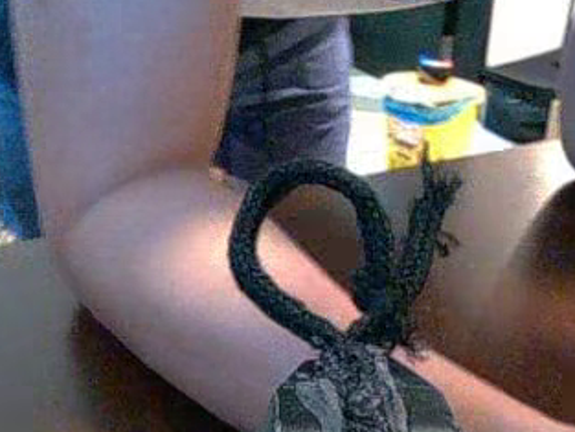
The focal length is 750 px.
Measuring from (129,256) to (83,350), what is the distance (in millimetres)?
54

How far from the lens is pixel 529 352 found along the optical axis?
30.6cm

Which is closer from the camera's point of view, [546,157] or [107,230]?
[107,230]

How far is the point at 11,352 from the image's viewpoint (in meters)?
0.30

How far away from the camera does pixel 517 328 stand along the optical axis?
1.053 ft

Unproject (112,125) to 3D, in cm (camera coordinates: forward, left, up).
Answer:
(28.8, 6.7, 3.4)

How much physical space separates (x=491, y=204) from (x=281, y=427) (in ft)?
1.21

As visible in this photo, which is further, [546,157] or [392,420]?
[546,157]

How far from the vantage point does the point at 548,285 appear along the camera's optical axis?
1.159 feet

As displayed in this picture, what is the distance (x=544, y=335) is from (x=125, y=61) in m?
0.20

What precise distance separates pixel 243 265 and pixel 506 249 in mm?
295

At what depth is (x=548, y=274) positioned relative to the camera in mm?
362

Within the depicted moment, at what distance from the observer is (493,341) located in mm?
312

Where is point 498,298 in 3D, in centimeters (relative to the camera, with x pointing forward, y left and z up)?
(34.3, -9.7, -3.8)

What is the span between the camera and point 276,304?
4.43 inches

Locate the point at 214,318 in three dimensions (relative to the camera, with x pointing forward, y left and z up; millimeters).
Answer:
(245, 24, -34)

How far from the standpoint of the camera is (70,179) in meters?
0.30

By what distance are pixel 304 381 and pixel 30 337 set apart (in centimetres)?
24.4

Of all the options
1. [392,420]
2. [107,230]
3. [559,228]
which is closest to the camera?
[392,420]

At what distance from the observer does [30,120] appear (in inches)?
12.13

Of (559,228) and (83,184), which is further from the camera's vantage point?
(559,228)

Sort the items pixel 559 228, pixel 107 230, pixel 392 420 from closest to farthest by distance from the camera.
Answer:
1. pixel 392 420
2. pixel 107 230
3. pixel 559 228

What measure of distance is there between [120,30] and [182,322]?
11.0 centimetres
